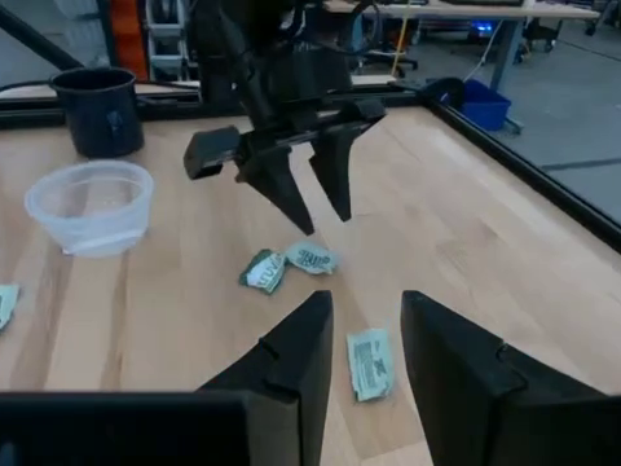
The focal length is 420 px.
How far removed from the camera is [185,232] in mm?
427

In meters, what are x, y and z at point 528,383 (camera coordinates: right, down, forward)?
(0.032, 0.022, 0.059)

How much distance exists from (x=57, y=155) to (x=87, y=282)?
26.6 centimetres

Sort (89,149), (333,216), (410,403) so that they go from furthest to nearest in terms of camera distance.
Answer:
1. (89,149)
2. (333,216)
3. (410,403)

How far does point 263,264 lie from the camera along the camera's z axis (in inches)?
14.89

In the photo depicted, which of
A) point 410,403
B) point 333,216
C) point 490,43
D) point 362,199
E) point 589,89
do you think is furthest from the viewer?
point 589,89

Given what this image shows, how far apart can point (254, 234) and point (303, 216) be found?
0.101 meters

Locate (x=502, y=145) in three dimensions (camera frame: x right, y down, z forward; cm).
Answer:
(28.2, -12.8, 60.7)

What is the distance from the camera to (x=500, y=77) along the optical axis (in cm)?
311.3

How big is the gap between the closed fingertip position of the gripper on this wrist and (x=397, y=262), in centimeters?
30.4

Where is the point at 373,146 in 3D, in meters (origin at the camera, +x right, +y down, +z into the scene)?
(0.092, -0.126, 0.614)

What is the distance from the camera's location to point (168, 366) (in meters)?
0.299

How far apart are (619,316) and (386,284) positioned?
8.13 inches

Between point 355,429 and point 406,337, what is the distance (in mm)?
197

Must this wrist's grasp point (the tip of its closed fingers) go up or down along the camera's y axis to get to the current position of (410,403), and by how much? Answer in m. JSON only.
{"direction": "down", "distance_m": 0.097}

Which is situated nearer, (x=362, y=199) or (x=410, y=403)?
(x=410, y=403)

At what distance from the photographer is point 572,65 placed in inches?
186.50

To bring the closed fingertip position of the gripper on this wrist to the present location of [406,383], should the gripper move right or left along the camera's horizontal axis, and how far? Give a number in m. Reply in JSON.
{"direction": "right", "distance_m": 0.055}

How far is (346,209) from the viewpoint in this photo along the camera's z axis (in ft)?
1.204

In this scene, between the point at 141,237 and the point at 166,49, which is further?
the point at 166,49

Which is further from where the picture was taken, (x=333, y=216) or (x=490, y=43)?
(x=490, y=43)

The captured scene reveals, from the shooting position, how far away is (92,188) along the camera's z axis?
427mm

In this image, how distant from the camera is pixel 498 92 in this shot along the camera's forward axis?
10.505ft

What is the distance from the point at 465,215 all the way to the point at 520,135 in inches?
115.61

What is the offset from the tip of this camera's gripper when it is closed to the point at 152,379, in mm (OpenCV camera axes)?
(-123, 81, 181)

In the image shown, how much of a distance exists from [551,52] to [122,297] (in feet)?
20.434

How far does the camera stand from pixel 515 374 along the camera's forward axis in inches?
2.45
